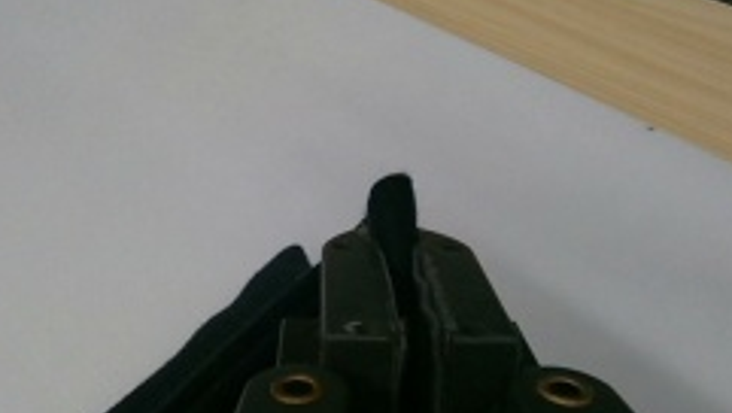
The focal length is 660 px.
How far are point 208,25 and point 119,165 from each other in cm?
8.2

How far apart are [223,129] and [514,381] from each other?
204 mm

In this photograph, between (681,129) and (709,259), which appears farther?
(681,129)

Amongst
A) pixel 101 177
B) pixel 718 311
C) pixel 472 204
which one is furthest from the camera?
pixel 101 177

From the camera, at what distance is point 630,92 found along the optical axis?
10.76 inches

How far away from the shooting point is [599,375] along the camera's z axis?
7.33 inches

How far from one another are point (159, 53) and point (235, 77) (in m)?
0.04

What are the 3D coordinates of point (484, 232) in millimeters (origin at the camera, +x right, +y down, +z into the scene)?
(38, 9, 217)

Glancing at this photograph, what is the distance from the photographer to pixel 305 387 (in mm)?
71

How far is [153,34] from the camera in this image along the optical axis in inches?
11.74

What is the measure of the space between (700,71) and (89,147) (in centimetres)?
24.8

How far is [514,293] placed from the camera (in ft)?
0.67

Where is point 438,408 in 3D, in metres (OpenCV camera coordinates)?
(0.009, 0.024, 0.078)

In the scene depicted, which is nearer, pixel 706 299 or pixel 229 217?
pixel 706 299

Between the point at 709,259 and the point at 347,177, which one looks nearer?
the point at 709,259

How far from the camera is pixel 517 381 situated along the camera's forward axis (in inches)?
2.91

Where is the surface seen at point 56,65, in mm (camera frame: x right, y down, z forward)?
(-141, -64, 295)

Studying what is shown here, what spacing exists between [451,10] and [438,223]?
13.5 centimetres

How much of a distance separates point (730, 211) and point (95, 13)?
0.918 ft

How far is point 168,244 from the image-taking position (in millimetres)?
228

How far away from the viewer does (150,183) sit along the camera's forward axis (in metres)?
0.25

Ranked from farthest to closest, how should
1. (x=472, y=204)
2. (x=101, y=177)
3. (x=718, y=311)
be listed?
1. (x=101, y=177)
2. (x=472, y=204)
3. (x=718, y=311)

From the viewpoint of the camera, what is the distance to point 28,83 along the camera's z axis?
290 millimetres
